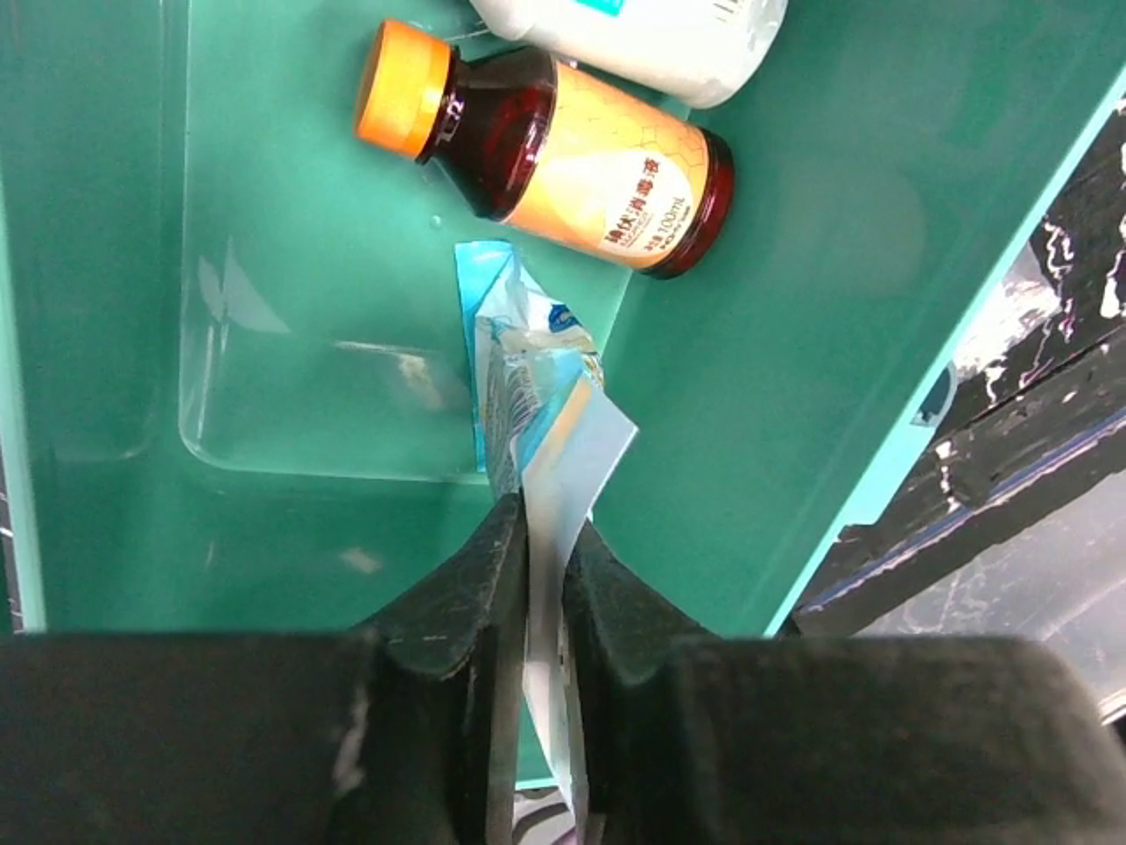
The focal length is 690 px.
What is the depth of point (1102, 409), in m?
0.381
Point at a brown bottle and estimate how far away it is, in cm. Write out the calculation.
Pixel: (553, 154)
Edge pixels: (362, 81), (728, 208)
Size in the image = sqrt((728 - 362)^2 + (208 - 81)^2) = 387 px
True size ≈ 10.0 cm
Depth = focal length * true size / size in the image = 690 * 10.0 / 387 = 17.8 cm
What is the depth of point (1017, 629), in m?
0.515
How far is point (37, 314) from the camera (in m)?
0.091
